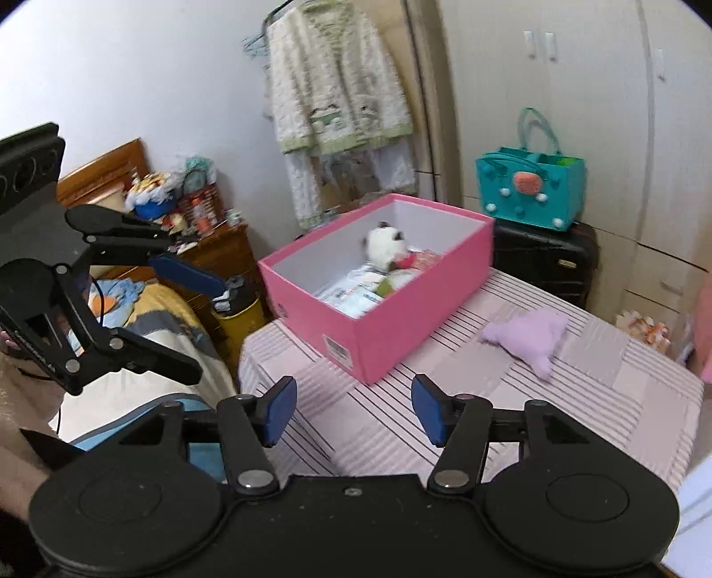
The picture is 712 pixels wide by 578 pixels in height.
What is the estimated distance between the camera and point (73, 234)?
0.16 meters

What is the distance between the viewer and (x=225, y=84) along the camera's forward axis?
1.26m

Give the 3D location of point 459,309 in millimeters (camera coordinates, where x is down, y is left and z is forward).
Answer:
(-1, -157, 472)

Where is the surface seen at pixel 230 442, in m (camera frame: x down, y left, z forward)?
(0.031, 0.029, 0.070)

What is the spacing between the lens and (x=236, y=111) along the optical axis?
1.38 metres

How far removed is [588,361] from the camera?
346mm

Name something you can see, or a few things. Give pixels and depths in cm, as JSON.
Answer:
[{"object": "black suitcase", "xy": [543, 263], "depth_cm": 87.1}, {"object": "yellow bin", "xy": [240, 320], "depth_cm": 136.6}, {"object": "box", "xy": [378, 338], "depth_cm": 35.6}, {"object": "purple toy", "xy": [529, 338], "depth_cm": 35.6}]

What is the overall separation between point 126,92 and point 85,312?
1.64m

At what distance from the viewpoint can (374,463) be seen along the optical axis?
1.015 ft

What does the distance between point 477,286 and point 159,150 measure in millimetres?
1561

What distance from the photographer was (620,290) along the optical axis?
0.89m

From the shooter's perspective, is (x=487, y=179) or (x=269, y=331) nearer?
(x=269, y=331)

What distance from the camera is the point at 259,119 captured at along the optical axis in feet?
4.82

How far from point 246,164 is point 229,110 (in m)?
0.32

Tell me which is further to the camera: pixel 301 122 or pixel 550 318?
pixel 301 122

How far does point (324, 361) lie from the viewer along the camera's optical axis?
1.434ft

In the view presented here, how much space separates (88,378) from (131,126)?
1639 mm

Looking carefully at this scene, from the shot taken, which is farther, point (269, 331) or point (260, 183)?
point (260, 183)
